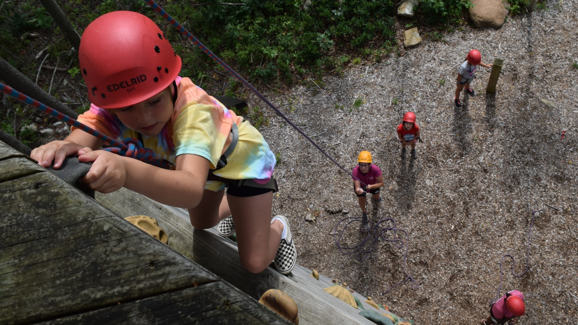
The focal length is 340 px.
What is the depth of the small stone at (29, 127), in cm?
660.5
